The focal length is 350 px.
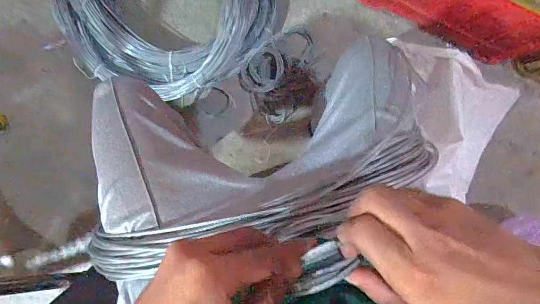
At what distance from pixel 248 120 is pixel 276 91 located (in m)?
0.119

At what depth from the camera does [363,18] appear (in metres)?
1.064

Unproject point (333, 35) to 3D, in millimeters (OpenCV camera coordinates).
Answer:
(189, -349, 1050)

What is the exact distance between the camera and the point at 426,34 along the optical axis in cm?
104.6

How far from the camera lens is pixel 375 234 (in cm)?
22.3

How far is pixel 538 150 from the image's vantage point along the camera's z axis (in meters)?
1.138

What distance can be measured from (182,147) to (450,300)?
36.0cm

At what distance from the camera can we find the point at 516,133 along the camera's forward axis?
44.98 inches

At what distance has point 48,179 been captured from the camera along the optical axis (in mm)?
1061

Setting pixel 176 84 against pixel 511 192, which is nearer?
pixel 176 84

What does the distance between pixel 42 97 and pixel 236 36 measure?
614mm

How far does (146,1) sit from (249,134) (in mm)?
484

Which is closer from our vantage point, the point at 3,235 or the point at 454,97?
the point at 454,97

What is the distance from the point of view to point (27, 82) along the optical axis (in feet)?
3.399

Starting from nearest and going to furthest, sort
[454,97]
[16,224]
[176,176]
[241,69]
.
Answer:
[176,176] → [454,97] → [241,69] → [16,224]

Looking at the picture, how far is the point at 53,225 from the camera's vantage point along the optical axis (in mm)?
1059

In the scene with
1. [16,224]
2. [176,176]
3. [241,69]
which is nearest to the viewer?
[176,176]

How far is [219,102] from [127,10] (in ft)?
1.174

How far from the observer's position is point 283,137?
1.070 metres

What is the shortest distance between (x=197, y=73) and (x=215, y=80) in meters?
0.054

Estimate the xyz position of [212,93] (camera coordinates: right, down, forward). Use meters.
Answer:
(-0.164, -0.167, 1.002)

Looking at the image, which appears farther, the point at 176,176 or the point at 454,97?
the point at 454,97

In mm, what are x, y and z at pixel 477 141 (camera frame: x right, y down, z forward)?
(595, -30, 1005)
